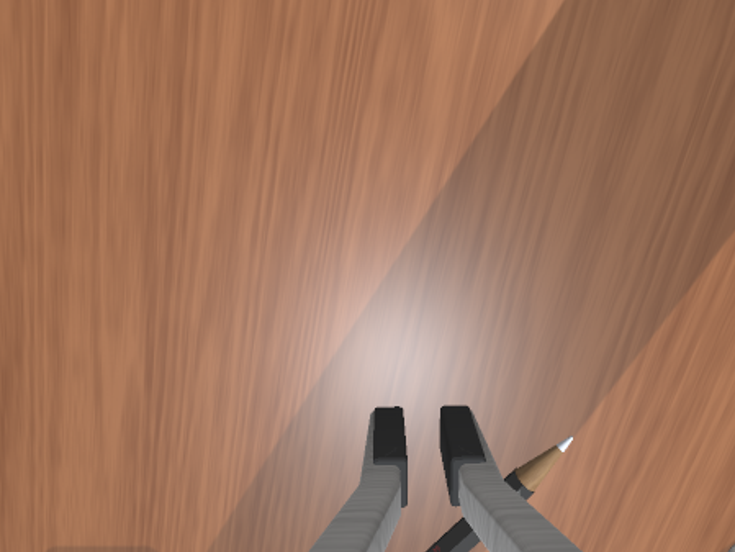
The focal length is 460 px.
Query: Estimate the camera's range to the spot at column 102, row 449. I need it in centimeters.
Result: around 14.1 cm
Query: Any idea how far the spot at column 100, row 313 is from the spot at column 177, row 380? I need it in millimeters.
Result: around 28 mm
